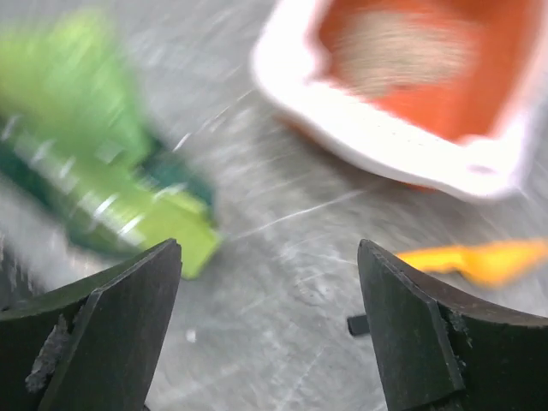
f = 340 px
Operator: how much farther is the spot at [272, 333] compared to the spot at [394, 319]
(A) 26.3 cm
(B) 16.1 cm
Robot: A
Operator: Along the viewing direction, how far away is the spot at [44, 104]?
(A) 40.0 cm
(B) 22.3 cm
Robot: B
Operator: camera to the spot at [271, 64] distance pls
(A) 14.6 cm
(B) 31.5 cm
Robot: B
